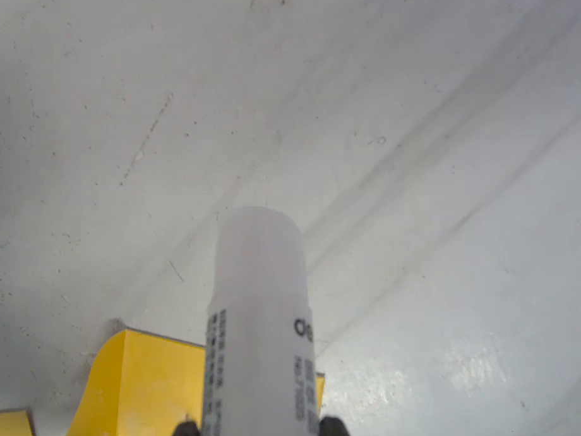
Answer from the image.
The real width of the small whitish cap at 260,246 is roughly 2 cm.
